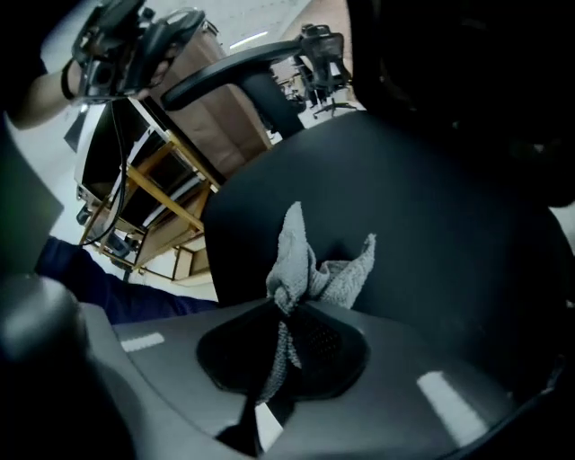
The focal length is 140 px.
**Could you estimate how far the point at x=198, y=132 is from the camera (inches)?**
Somewhere near 16 inches.

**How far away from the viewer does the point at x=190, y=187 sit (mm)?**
Maybe 574 millimetres.

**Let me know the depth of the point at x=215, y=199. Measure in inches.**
The depth is 9 inches.

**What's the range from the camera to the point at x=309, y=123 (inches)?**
Somewhere near 68 inches.

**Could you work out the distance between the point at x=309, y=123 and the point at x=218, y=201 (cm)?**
It's about 223 centimetres.

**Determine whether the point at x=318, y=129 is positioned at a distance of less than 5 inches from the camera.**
nope

